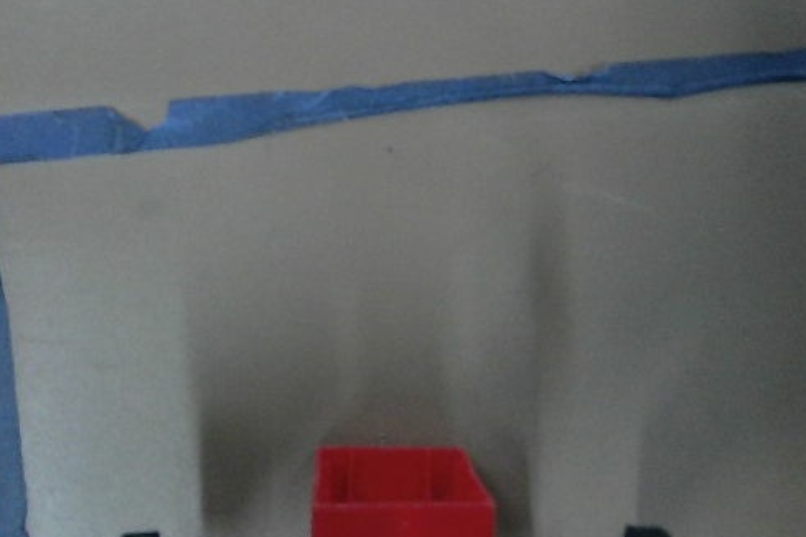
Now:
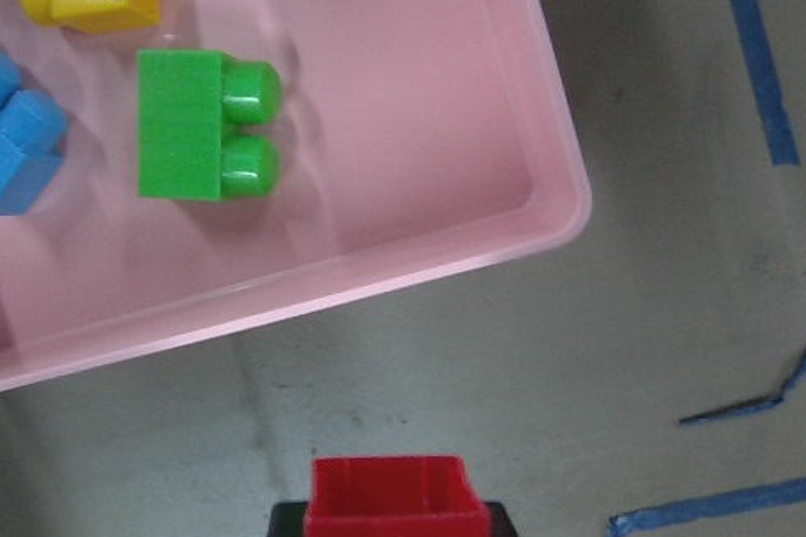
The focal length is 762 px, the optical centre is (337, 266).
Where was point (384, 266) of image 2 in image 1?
out of view
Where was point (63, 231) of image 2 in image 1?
out of view
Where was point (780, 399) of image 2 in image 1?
out of view
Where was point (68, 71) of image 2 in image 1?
out of view
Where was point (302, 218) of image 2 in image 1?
out of view
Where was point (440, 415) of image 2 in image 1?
out of view
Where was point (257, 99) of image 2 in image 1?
out of view
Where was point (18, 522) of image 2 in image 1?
out of view
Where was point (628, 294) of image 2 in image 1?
out of view
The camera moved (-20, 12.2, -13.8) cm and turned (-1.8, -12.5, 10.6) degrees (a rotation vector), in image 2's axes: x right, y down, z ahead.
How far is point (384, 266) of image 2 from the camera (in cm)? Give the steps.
In image 1: out of view, so can't triangulate
Depth: about 29.2 cm
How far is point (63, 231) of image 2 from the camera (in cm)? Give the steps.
In image 1: out of view, so can't triangulate
Depth: about 38.1 cm
